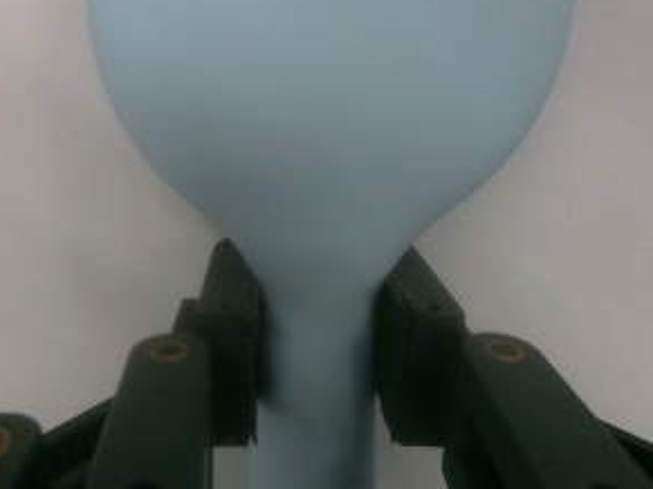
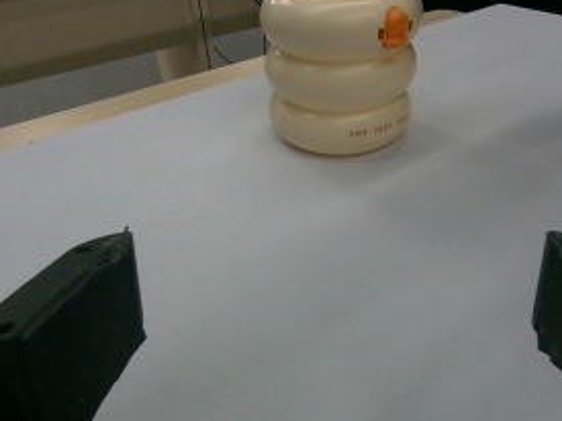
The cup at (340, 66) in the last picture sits 27 centimetres from the camera.
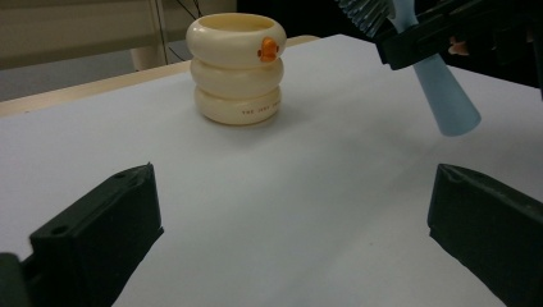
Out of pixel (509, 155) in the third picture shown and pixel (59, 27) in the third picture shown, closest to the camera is pixel (509, 155) in the third picture shown.
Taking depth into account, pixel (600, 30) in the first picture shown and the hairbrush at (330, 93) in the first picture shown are 7 centimetres apart.
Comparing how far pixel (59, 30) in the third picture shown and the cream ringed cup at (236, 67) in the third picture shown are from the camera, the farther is pixel (59, 30) in the third picture shown.
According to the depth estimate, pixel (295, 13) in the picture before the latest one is 26 centimetres from the camera.
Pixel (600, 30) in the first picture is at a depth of 11 centimetres.
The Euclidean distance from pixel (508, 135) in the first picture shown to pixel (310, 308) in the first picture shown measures 4 centimetres.
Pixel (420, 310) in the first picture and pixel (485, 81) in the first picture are 4 centimetres apart.
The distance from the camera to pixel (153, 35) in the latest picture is 159 centimetres.
